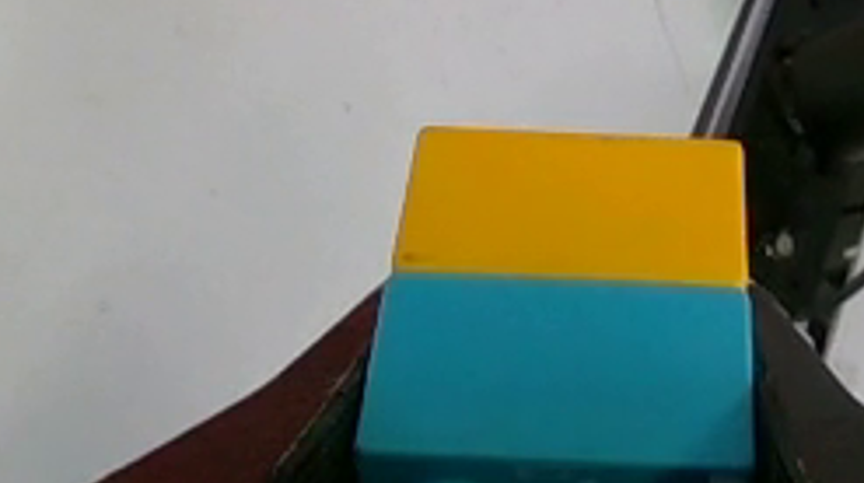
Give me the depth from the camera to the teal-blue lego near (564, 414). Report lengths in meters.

0.108 meters, roughly.

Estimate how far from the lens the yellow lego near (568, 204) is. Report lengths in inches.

The yellow lego near (568, 204) sits about 4.9 inches away.

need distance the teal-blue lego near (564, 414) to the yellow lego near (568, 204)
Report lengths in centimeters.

Estimated: 2.3 centimeters.

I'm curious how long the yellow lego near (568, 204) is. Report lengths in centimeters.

It comes to about 3.0 centimeters.

